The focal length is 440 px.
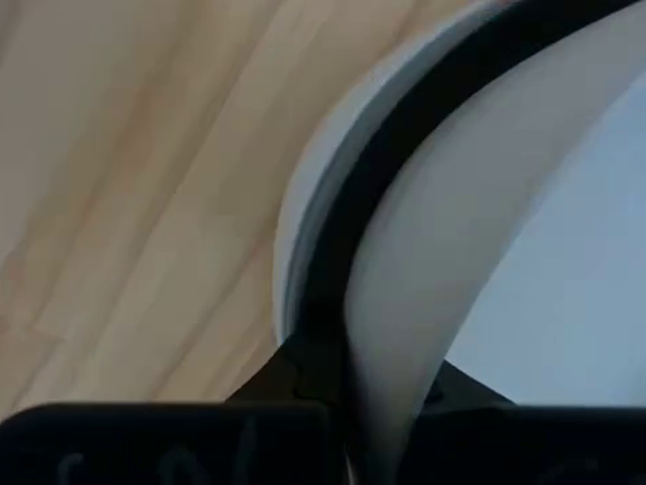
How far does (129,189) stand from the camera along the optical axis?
13.7 centimetres

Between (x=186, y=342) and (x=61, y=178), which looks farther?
(x=186, y=342)

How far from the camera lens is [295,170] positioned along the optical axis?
152mm

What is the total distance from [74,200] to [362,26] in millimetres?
107

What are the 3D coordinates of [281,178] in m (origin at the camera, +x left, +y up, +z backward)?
(0.014, 0.022, -0.152)

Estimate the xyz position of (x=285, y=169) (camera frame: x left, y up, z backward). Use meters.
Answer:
(0.013, 0.025, -0.151)

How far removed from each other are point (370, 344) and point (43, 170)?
11.2cm

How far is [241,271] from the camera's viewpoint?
15.9 cm

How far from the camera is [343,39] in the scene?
0.466 ft

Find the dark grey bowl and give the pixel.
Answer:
(380, 160)

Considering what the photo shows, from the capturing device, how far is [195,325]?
0.160 m

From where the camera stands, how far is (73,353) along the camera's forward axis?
149 mm

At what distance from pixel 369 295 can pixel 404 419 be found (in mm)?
28

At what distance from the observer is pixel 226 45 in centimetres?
13.2

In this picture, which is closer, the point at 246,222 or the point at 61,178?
the point at 61,178

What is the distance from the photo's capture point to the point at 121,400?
161mm

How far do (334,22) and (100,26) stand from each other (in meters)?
0.070
